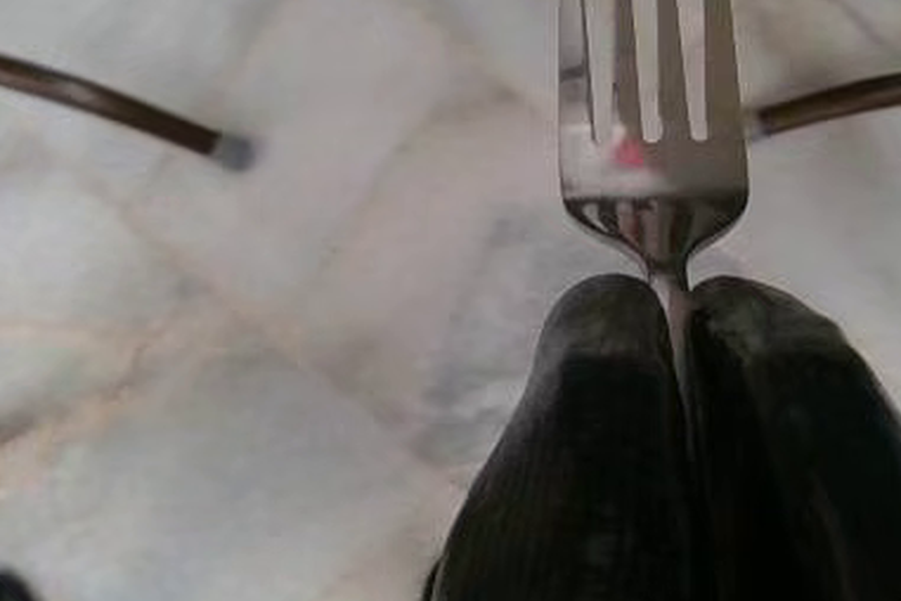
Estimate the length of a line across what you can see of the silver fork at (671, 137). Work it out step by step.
Physical size: about 2.2 cm
Opposite edges: (559, 149), (741, 131)
Size in the image = sqrt((741 - 559)^2 + (149 - 131)^2) = 183 px
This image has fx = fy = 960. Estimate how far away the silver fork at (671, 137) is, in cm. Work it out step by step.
Depth = focal length * physical size / size in the image = 960 * 2.2 / 183 = 11.5 cm
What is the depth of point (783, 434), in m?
0.07
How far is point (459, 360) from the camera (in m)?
0.67
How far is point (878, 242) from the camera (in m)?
0.67
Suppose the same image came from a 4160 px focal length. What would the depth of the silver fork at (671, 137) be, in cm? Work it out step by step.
Depth = focal length * physical size / size in the image = 4160 * 2.2 / 183 = 50.0 cm
